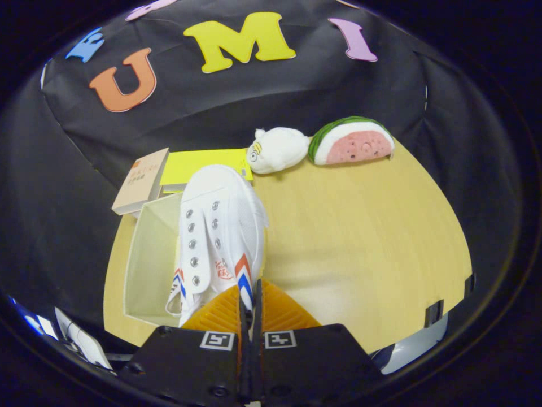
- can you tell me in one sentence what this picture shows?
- a gripper is over a light wooden table with a white sneaker, a pale box, a white plush toy and a plush watermelon slice, with colourful letters on a black backdrop behind.
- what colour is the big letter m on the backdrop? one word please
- yellow
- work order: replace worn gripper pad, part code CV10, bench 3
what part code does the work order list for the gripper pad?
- part code CV10
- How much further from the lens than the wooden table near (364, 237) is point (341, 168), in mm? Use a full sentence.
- The offset in depth of point (341, 168) relative to the wooden table near (364, 237) is 91 mm.
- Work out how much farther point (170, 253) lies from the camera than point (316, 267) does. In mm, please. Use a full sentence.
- Point (170, 253) is farther from the camera than point (316, 267) by 34 mm.
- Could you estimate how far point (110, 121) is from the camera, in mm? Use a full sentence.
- In this image, the depth of point (110, 121) is roughly 328 mm.
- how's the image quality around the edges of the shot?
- it's a fisheye-style view with dark, curved edges around the frame.
